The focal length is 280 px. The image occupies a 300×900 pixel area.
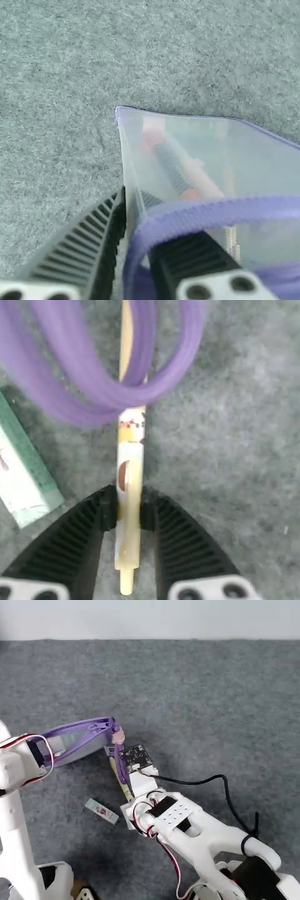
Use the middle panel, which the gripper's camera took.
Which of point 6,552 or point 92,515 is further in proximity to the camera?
point 6,552

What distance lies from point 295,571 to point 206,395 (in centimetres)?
8.3

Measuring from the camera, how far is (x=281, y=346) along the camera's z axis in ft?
0.39

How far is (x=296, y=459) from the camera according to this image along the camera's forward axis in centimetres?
11.8

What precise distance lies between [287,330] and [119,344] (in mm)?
70

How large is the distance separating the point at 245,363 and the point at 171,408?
0.118ft

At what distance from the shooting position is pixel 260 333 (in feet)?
0.39

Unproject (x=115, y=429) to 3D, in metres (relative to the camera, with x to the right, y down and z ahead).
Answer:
(-0.015, -0.009, 0.125)

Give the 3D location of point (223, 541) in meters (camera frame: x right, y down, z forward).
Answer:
(0.032, 0.039, 0.122)

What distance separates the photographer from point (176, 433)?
0.401ft

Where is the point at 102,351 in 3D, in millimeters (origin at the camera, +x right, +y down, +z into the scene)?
(-21, -44, 125)

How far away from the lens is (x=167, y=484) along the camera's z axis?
0.12 metres

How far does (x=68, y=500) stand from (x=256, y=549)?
0.09 metres

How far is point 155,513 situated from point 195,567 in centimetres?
3.1

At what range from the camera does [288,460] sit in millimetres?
118

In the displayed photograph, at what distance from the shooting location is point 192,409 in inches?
4.78

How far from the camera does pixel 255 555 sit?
0.396 feet

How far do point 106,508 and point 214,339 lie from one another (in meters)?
0.08

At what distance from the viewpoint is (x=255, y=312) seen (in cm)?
11.8
